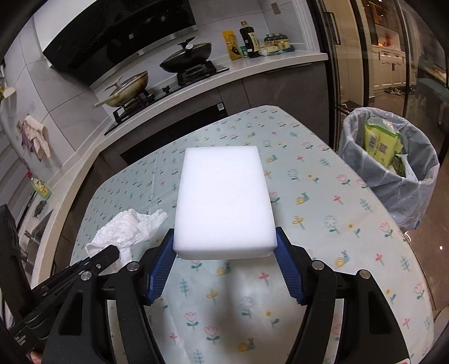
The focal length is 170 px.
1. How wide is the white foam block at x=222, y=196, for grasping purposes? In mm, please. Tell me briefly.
The white foam block at x=222, y=196 is roughly 68 mm across.
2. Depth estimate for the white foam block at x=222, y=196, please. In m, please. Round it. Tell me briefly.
Measured from the camera, the white foam block at x=222, y=196 is 0.13 m away.
